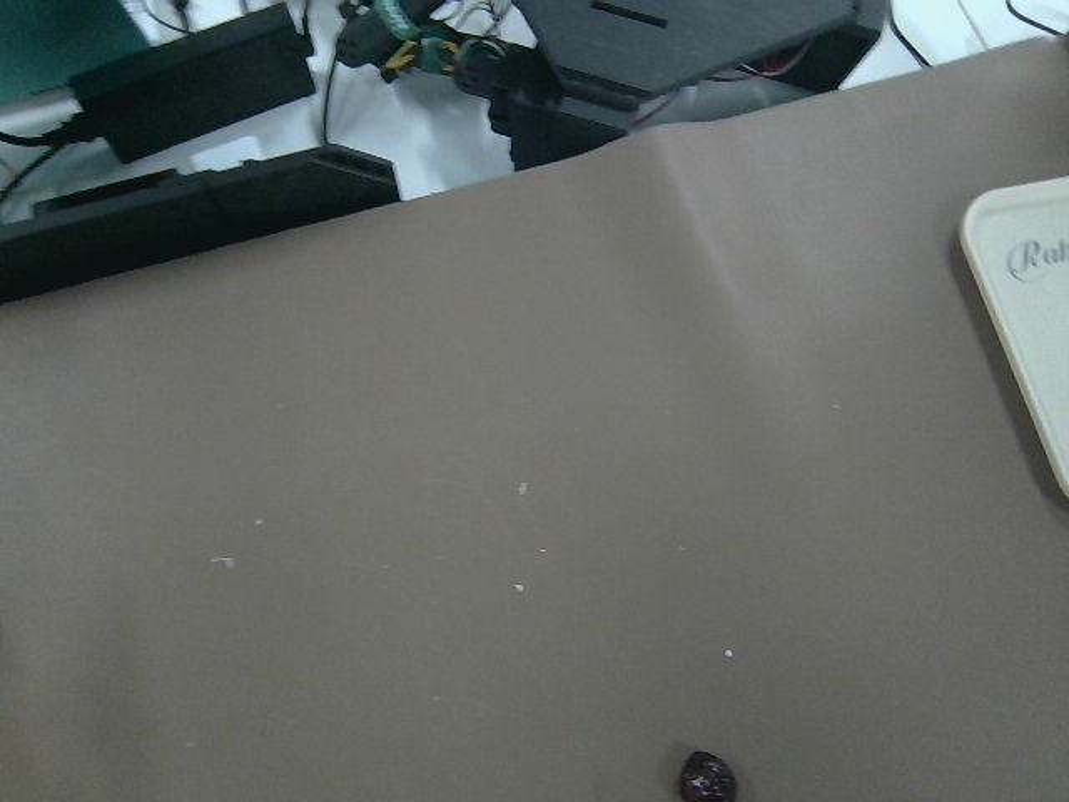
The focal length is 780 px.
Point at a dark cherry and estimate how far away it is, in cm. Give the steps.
Pixel: (709, 776)
Opposite edges: (678, 776), (734, 776)
Apparent span = 734 − 678 = 56 px
Actual span ≈ 2.8 cm
Depth = focal length × actual span / apparent span = 780 × 2.8 / 56 = 39.0 cm
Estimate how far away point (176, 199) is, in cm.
44.6
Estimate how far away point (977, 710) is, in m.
0.415
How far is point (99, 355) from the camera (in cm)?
46.7
